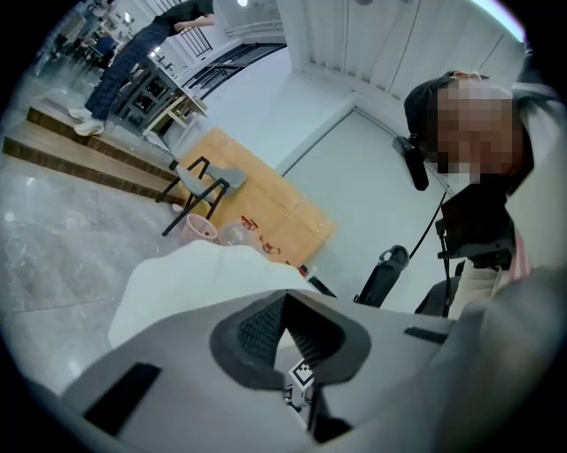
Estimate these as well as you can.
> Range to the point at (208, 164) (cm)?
Close to 105.3 centimeters.
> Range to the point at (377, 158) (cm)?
Close to 117.1 centimeters.
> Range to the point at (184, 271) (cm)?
Close to 35.5 centimeters.
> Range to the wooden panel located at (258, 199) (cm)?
Close to 113.9 centimeters.
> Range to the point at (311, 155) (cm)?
Close to 130.0 centimeters.
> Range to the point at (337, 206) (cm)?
Close to 120.3 centimeters.
